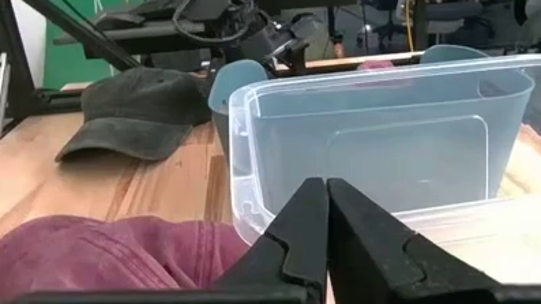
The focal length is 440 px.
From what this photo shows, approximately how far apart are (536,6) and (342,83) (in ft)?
9.634

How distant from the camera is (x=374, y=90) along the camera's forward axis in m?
0.304

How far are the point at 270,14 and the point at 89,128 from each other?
0.635 m

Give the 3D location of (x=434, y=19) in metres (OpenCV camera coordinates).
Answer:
(1.173, -0.947, 3.051)

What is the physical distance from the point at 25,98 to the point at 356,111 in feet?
2.040

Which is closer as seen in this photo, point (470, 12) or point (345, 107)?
point (345, 107)

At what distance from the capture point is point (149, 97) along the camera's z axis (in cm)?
58.7

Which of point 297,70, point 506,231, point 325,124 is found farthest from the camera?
point 297,70

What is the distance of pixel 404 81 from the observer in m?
0.305

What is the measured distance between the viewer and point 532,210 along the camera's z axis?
18.2 cm

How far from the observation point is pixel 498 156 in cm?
33.0

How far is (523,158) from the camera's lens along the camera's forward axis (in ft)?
1.503

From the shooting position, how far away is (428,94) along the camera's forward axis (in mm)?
312

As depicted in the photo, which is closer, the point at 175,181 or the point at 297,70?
the point at 175,181

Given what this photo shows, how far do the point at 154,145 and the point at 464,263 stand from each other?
51.7cm

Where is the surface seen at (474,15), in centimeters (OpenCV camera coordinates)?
(150.4, -100.1, 311.1)

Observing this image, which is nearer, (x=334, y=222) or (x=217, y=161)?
(x=334, y=222)

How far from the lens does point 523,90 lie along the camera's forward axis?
306mm

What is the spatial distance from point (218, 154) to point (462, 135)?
312 mm

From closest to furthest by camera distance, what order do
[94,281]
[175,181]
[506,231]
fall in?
[506,231], [94,281], [175,181]

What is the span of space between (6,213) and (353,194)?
47.5cm

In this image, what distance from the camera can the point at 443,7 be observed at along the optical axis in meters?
3.012

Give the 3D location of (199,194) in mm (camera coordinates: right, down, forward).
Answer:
(-74, 44, 472)
